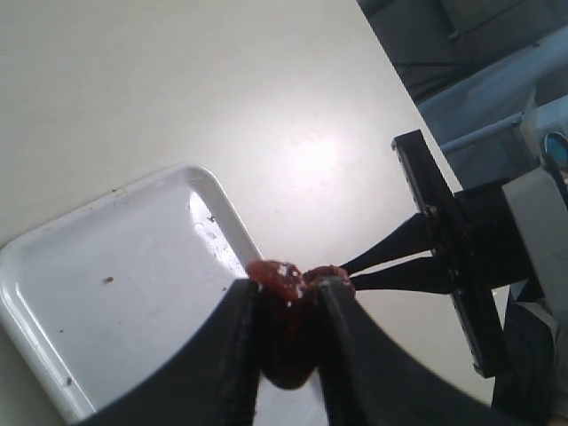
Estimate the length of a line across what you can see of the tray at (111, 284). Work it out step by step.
True size ≈ 19.4 cm
Opposite edges: (18, 349), (234, 212)
Apparent size = √((234 − 18)² + (349 − 212)²) = 256 px
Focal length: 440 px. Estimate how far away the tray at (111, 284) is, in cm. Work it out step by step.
Distance = focal length × true size / apparent size = 440 × 19.4 / 256 = 33.3 cm
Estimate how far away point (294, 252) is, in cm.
44.9
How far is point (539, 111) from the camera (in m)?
1.639
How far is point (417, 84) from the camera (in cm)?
225.2
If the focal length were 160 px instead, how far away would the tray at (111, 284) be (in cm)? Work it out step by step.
Distance = focal length × true size / apparent size = 160 × 19.4 / 256 = 12.1 cm
